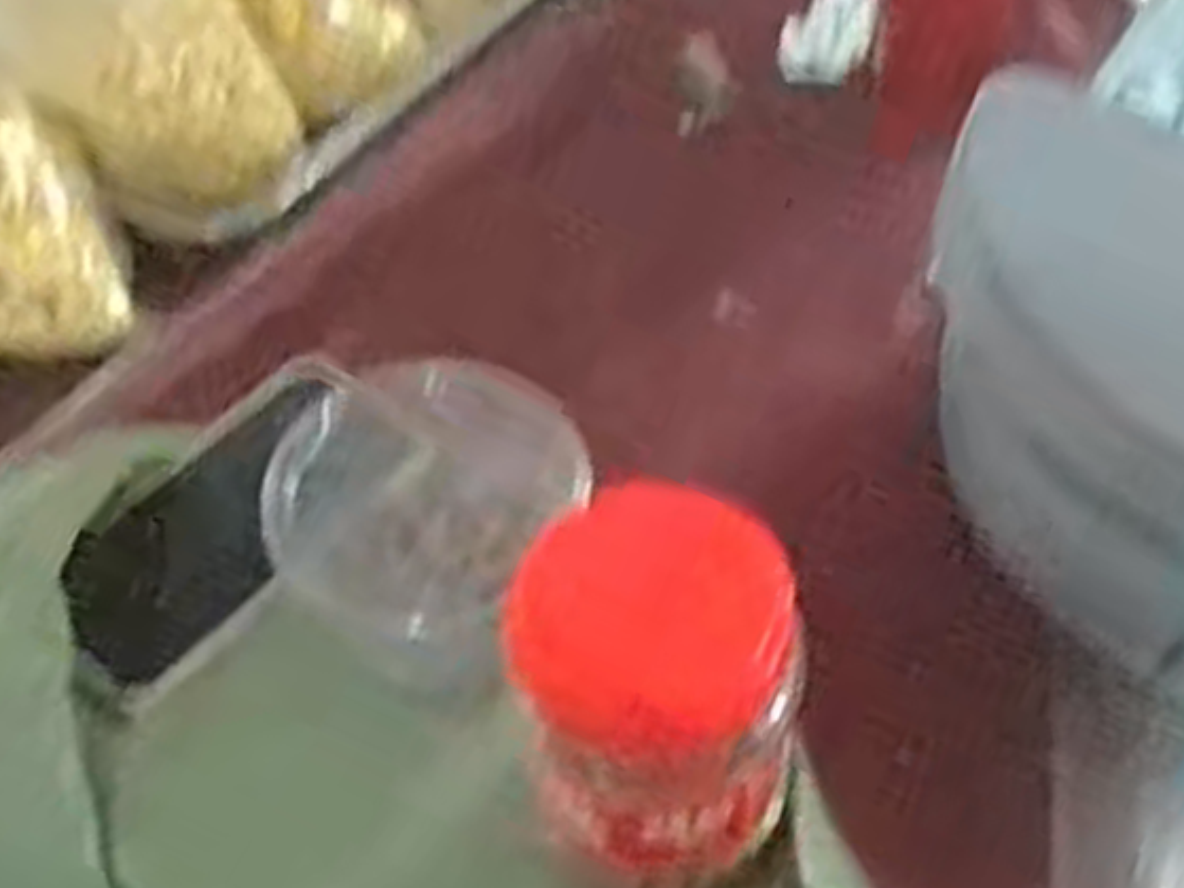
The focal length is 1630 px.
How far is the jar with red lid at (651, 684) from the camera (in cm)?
53.8
